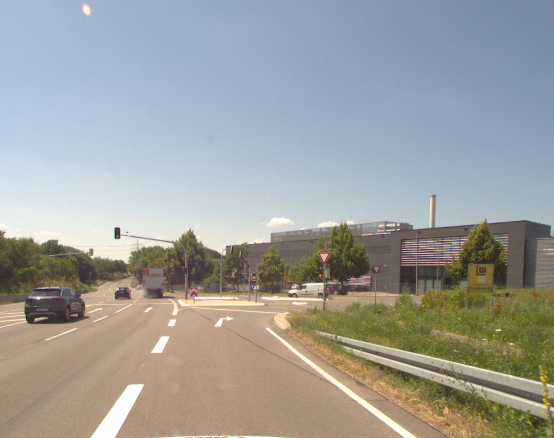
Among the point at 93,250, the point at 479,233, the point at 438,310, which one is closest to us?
the point at 438,310

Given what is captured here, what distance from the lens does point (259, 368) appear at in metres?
6.94

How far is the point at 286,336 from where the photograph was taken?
1138 cm

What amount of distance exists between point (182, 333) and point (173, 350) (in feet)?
10.7

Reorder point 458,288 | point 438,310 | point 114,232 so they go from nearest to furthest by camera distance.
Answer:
point 438,310 → point 458,288 → point 114,232

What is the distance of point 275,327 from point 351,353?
635cm

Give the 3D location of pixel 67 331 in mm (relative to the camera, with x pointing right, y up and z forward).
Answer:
(-7146, -3684, 12145)

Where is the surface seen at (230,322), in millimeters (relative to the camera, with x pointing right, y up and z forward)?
(-1953, -4116, 15702)

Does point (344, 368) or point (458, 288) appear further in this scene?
point (458, 288)

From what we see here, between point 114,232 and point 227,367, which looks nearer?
point 227,367

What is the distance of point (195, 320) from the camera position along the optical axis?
1680cm

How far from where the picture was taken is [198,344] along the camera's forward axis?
9611mm

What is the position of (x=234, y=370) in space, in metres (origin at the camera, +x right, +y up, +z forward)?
(-0.77, -2.63, 6.71)

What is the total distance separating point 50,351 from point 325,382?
6.45 m

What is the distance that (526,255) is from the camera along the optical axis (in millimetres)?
64796

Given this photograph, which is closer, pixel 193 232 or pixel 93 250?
pixel 93 250

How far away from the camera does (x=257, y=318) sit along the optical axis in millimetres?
18138

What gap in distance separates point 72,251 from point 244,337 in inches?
1980

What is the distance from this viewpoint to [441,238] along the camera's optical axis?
246ft

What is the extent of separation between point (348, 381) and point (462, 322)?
14557 millimetres

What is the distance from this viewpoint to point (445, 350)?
27.5 ft

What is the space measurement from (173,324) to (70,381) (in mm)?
9402

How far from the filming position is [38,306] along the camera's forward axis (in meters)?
14.0
